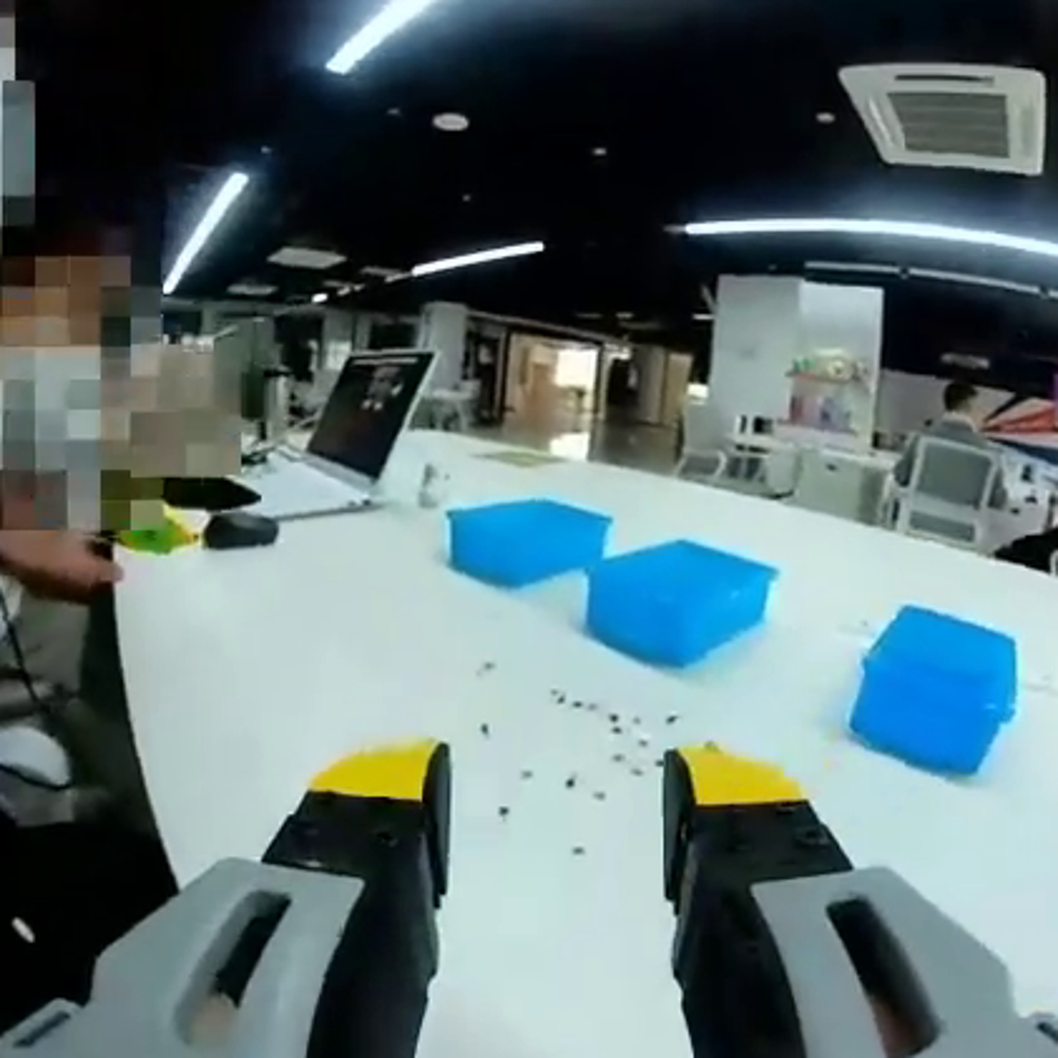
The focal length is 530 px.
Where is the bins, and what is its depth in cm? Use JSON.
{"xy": [529, 541], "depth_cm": 52.7}
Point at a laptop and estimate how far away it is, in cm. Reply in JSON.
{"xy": [370, 420], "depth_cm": 83.9}
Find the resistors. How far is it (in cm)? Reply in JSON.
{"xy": [576, 704], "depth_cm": 33.1}
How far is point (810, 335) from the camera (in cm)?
378.8
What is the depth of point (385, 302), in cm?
464.2
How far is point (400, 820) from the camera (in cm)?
7.0
